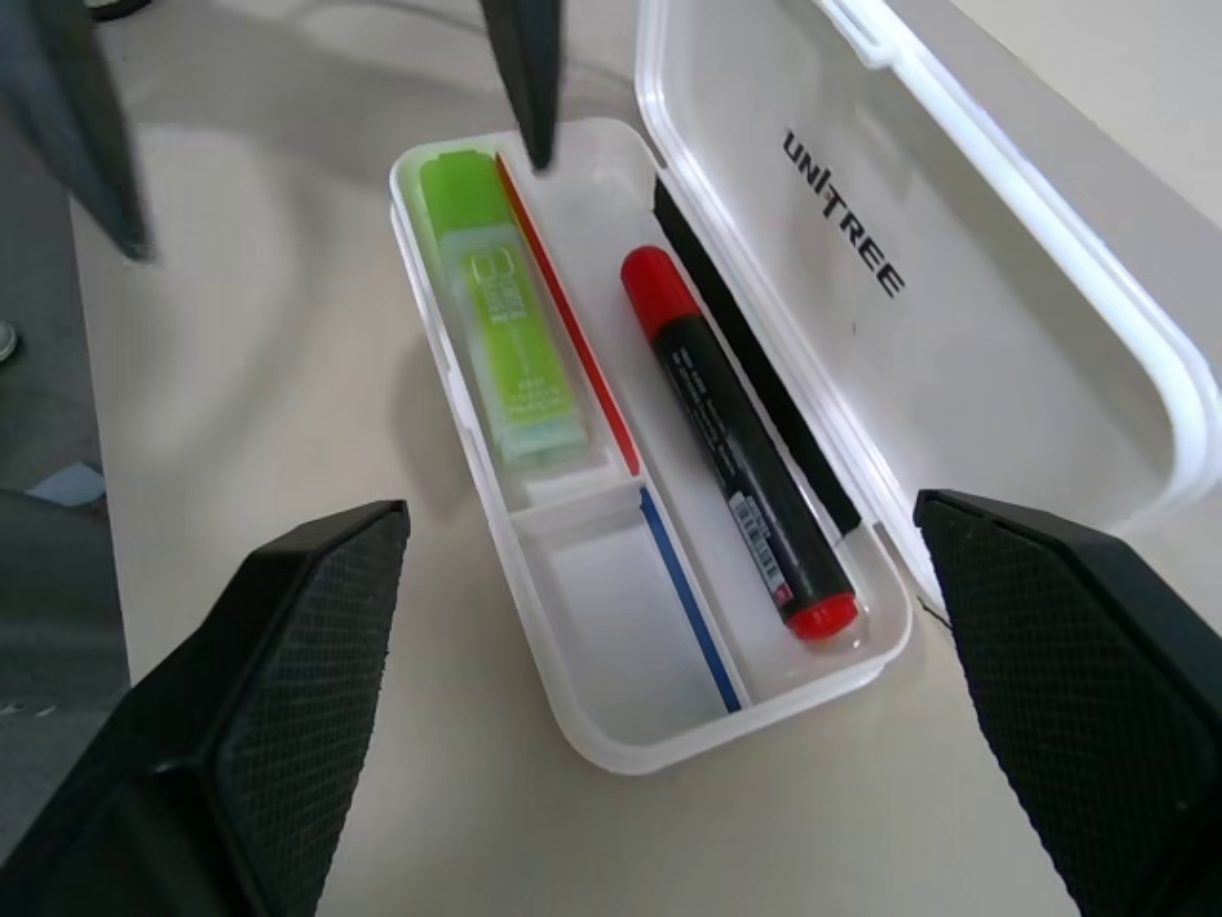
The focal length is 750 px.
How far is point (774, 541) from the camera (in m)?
0.186
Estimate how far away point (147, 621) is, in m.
0.182
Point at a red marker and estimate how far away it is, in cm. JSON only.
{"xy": [799, 568], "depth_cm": 18.1}
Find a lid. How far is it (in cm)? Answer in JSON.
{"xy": [957, 335], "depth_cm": 14.9}
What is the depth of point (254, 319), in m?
0.231
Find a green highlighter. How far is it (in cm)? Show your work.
Location: (531, 411)
Edges: (462, 319), (537, 297)
Apparent size = √((537 - 462)² + (319 - 297)²) = 78 px
Actual size ≈ 2.2 cm
Distance = focal length · actual size / apparent size = 750 · 2.2 / 78 = 21.2 cm
